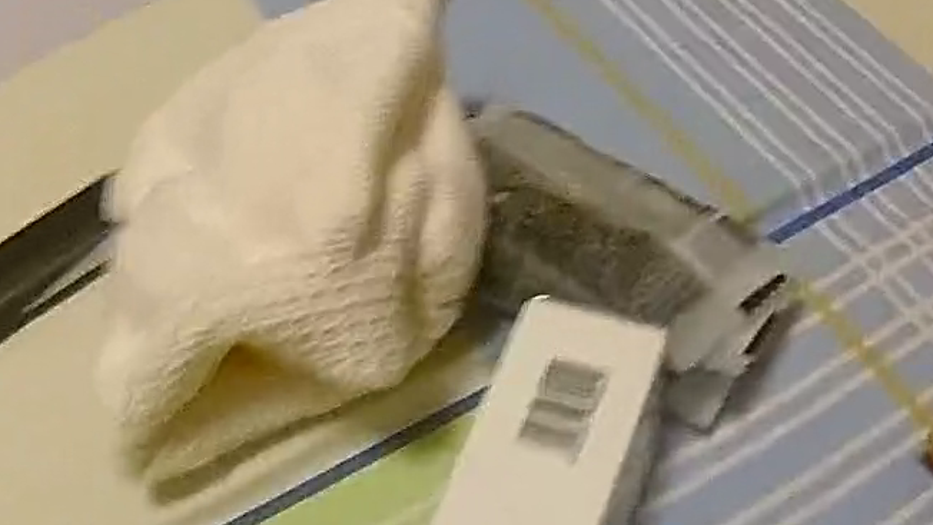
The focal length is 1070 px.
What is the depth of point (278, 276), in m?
0.180
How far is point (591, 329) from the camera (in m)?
0.178
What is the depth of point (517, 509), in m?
0.163
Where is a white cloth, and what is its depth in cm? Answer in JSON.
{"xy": [296, 208], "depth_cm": 18.5}
